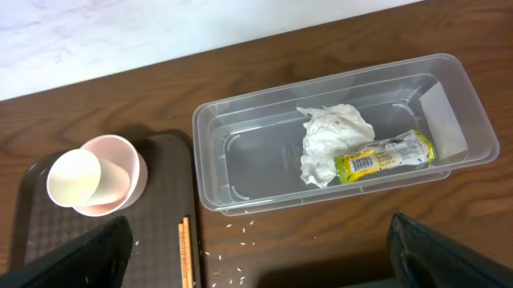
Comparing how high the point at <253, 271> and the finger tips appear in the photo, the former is lower.
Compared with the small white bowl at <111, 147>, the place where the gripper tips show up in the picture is lower.
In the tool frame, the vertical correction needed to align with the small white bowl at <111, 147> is 10.1 cm down.
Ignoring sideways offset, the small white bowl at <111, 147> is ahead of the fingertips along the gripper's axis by 28.7 cm.
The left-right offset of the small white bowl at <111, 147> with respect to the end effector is 22.3 cm to the left.
